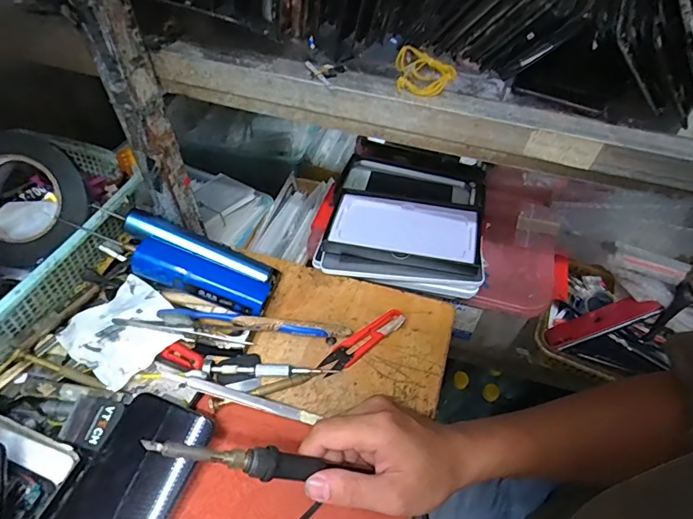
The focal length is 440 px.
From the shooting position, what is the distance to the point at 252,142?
2.548 ft

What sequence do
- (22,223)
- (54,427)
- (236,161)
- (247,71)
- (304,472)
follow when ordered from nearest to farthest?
(304,472)
(247,71)
(54,427)
(22,223)
(236,161)

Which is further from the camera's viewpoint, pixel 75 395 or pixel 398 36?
pixel 75 395

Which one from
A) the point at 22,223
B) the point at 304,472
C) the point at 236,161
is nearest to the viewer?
the point at 304,472

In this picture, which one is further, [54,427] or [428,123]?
[54,427]

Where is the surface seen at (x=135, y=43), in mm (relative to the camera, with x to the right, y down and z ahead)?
(-161, -166, 351)

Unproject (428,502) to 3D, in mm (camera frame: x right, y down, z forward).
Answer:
(59, 174, 315)

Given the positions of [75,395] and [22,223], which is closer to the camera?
[75,395]

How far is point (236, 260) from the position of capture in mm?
475

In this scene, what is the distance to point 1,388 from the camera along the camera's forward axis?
0.41 meters

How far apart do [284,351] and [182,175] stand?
201 mm

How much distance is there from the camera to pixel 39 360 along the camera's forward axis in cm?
41.6

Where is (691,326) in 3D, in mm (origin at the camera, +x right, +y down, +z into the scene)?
(447, 87, 550)

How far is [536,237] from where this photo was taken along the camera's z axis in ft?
1.89

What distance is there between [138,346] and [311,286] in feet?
0.59

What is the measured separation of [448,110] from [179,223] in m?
0.30

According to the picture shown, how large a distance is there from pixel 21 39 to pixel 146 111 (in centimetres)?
13.6

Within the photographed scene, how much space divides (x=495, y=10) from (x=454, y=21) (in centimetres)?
3.1

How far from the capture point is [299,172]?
0.75m

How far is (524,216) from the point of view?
59.5cm

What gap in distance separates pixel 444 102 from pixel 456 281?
0.22 meters

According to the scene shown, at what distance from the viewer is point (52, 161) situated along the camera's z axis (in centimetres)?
44.2

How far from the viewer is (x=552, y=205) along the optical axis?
60.0cm
